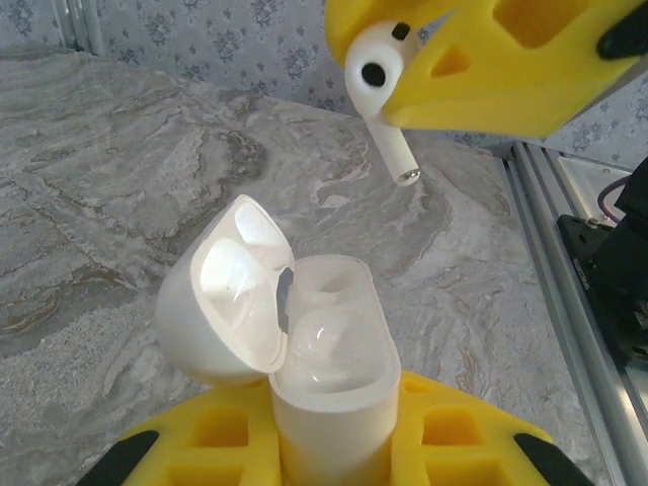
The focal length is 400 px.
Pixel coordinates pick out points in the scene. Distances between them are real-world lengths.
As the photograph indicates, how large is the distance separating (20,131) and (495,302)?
0.49 metres

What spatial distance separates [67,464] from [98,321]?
0.09 meters

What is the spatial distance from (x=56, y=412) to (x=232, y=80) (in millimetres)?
578

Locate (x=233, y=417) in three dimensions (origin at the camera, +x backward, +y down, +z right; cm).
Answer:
(-6.7, 3.0, -1.5)

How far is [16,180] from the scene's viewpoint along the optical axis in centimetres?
34.2

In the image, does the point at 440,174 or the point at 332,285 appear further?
the point at 440,174

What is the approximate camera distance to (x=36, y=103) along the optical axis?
44.7 cm

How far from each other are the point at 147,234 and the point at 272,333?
0.29 m

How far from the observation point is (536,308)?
33.9cm

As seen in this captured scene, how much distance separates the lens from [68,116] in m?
0.44

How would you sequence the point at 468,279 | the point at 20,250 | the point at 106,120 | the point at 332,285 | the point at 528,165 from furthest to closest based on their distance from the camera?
1. the point at 528,165
2. the point at 106,120
3. the point at 468,279
4. the point at 20,250
5. the point at 332,285

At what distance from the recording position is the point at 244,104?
0.54m

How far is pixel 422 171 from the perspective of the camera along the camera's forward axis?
0.49m

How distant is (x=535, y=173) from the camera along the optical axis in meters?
0.54

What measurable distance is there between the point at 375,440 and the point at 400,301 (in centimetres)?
26.5

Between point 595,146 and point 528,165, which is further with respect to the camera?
point 595,146

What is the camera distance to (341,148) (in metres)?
0.50

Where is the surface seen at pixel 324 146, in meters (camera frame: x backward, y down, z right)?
(-0.490, -0.119, 0.003)

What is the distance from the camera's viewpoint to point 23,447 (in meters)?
0.20

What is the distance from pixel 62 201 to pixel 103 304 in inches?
4.93

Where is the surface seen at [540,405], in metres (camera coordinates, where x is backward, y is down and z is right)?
(-0.266, 0.110, 0.148)

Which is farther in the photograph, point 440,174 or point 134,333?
point 440,174

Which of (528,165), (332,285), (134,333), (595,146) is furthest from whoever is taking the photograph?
(595,146)
